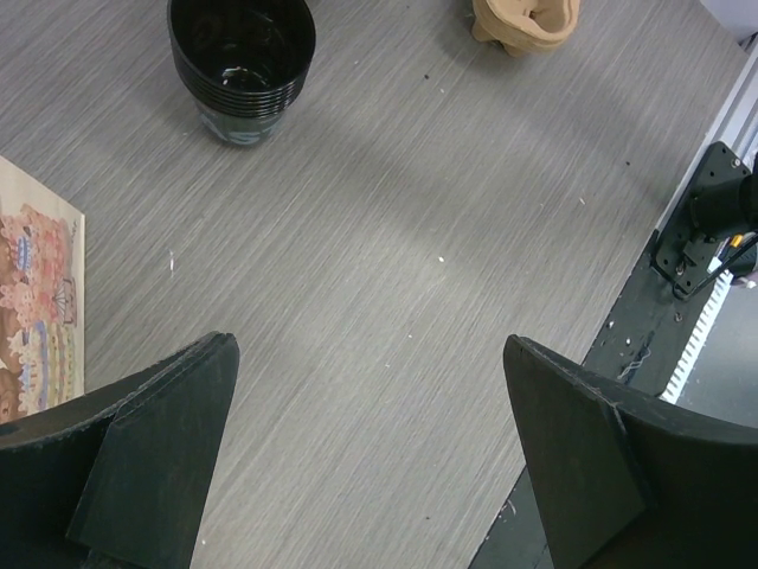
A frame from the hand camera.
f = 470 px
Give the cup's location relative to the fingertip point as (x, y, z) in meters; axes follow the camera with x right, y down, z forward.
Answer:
[-0.104, -0.201, 0.211]
